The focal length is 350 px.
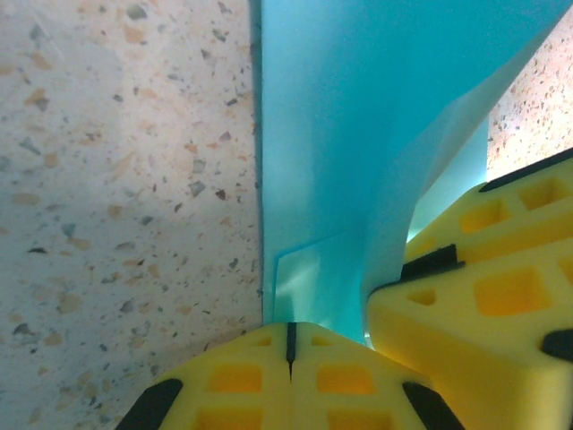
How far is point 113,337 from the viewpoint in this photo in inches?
2.67

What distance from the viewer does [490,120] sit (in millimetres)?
130

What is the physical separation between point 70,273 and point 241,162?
0.038 meters

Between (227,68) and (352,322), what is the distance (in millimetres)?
81

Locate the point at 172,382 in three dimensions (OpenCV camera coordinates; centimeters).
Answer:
(-2.0, 3.0, 6.2)

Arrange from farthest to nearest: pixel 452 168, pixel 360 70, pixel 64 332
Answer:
pixel 452 168, pixel 360 70, pixel 64 332

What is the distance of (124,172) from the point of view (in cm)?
6.2

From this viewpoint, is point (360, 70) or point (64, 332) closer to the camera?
point (64, 332)

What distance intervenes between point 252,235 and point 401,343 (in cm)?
3.9

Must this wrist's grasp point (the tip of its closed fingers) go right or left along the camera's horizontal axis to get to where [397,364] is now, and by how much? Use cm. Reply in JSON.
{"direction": "right", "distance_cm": 2.0}

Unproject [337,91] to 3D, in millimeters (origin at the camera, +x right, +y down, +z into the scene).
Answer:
(12, -30, 85)

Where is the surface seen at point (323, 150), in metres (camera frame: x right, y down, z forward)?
(0.009, -0.016, 0.087)

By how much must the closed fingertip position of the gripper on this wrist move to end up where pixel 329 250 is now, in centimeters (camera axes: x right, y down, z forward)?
(1.1, -2.4, 0.3)

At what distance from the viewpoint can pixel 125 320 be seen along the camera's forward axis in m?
0.068

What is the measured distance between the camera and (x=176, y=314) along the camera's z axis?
75mm

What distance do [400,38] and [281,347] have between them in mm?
84

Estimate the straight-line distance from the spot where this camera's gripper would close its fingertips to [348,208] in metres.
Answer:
0.039

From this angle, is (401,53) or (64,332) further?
(401,53)

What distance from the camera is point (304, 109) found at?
8.1 cm

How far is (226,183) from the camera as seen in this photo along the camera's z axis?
7.4 centimetres

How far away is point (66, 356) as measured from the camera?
0.064 metres

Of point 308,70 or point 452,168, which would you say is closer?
point 308,70

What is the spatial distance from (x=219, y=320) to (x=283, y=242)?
24 mm

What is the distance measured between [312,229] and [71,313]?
0.056 m

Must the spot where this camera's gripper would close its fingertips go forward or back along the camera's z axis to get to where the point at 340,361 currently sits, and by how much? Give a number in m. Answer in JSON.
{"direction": "back", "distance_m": 0.023}

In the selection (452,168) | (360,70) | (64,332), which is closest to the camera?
(64,332)

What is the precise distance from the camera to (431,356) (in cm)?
6.0
